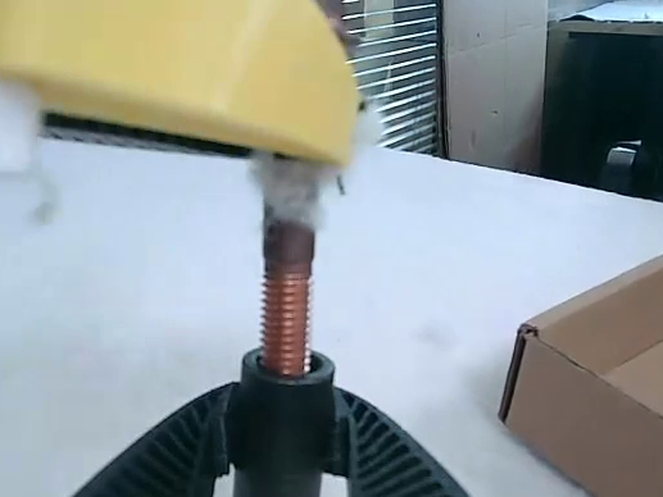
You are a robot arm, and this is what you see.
In image coordinates, is the copper bolt located at (286, 240) located right or left of the cardboard box located at (600, 396)?
A. left
B. right
Answer:
A
Is the cardboard box located at (600, 396) a place that the copper bolt located at (286, 240) reaches by moving closer to the camera or farther from the camera?
A. farther
B. closer
Answer:
A
Going by the picture alone, is the cardboard box located at (600, 396) up or down from the copper bolt located at (286, 240)? Select one.
A. down
B. up
Answer:
A
